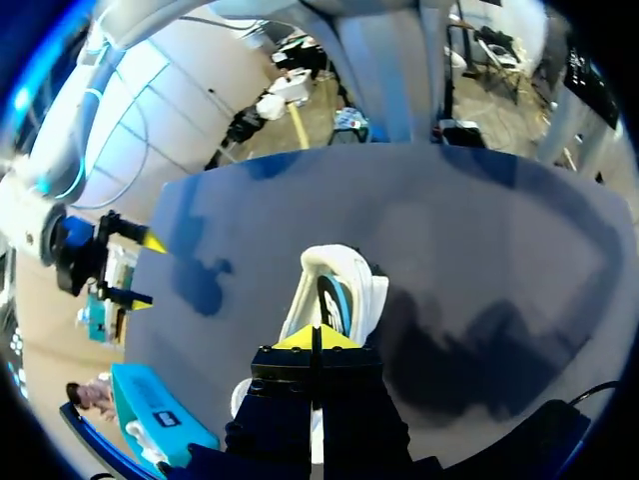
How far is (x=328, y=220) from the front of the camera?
330 millimetres

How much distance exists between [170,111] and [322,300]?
7.424 ft

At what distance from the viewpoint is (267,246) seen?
36.2cm

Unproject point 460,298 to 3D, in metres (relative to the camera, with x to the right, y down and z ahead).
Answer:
(0.180, 0.068, 0.217)

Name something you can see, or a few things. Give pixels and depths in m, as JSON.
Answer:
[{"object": "shoe", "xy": [338, 285], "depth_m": 0.177}]

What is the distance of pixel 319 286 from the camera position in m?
0.202

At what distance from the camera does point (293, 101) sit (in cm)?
190.0

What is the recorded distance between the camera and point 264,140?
72.93 inches

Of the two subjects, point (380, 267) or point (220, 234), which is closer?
point (380, 267)

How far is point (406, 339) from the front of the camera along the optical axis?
0.229 metres

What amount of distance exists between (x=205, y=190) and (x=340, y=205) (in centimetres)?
41.5

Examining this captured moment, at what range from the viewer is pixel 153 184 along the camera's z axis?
1488 millimetres

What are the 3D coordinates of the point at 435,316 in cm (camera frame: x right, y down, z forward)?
(14.7, 8.9, 22.4)

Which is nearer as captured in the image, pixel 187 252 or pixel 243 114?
pixel 187 252

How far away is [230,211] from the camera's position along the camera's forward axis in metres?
0.438

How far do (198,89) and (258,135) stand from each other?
90.1 centimetres

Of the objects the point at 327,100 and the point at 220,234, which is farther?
the point at 327,100

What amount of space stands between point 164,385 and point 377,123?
1062 mm
